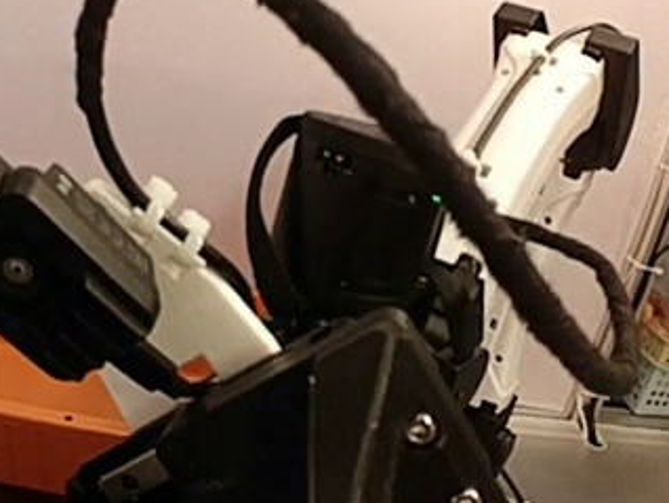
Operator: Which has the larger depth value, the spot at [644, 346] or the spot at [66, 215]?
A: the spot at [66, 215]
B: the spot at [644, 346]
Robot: B
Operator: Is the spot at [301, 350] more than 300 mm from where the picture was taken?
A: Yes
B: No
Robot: B
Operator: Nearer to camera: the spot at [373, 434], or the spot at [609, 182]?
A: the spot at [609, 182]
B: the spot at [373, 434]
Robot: B
